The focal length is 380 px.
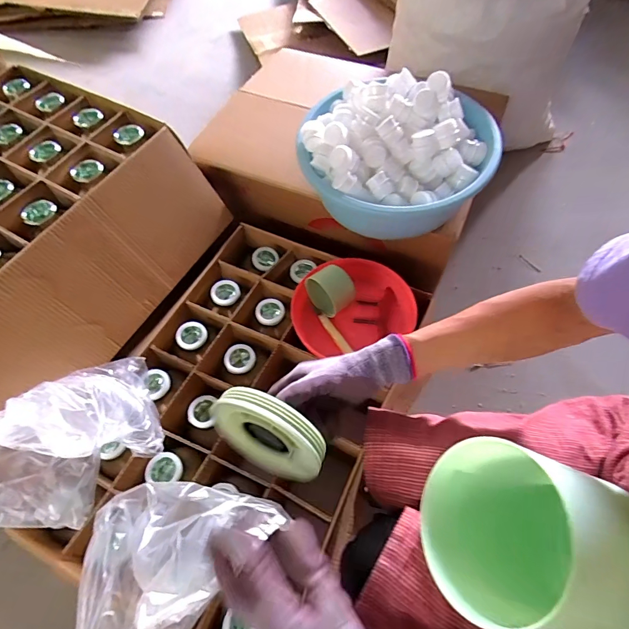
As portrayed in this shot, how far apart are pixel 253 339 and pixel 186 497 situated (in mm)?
324

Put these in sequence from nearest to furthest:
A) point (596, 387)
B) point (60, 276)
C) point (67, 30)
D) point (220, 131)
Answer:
point (60, 276), point (596, 387), point (220, 131), point (67, 30)

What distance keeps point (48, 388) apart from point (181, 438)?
217 mm

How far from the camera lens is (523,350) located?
1.364 ft

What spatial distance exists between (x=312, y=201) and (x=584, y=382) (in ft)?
2.402

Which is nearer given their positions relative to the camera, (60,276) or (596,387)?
(60,276)

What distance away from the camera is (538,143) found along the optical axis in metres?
1.491

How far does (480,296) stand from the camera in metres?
1.101

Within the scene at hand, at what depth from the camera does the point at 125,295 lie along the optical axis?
0.738 meters

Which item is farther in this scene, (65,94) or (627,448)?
(65,94)

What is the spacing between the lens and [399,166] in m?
0.742

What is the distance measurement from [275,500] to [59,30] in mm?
2543

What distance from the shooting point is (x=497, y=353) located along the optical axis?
16.52 inches

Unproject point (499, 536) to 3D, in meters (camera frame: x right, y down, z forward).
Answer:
(0.144, 0.173, 0.299)

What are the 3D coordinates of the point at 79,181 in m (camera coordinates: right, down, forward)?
(-0.434, -0.245, 0.710)

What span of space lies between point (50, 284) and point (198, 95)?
130.1 cm

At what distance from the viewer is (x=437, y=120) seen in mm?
804

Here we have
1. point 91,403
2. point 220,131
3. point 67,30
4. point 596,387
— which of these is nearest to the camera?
point 91,403

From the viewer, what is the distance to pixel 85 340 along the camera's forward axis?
699 mm

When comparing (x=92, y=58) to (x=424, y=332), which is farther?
(x=92, y=58)

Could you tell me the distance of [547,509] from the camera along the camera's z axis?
30.4cm

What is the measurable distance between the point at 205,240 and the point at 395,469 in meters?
0.652

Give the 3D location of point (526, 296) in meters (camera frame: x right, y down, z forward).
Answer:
(0.225, -0.019, 0.408)
